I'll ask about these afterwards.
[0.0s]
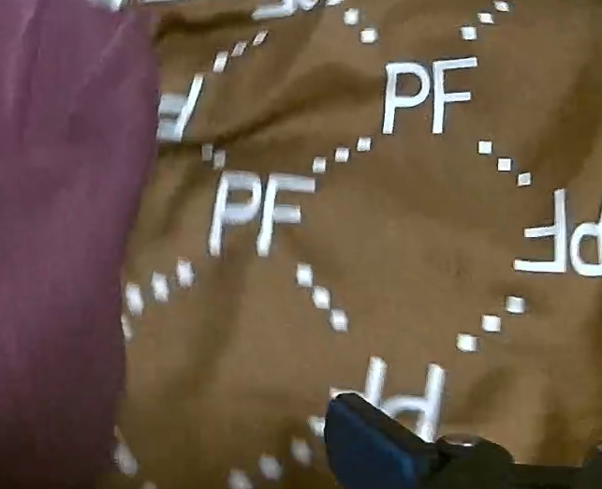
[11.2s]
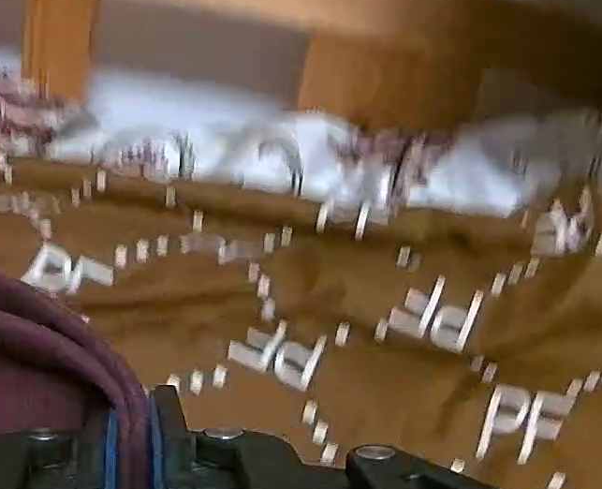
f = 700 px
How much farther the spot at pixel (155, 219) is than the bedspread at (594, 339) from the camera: 45 millimetres.
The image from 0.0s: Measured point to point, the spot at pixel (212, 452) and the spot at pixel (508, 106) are 141 millimetres apart.
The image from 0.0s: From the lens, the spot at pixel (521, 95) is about 220 millimetres away.
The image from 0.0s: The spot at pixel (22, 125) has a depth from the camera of 219 millimetres.
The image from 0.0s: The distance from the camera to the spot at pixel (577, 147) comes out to 209 millimetres.
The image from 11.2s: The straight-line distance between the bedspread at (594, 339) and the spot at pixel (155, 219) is 195 millimetres.
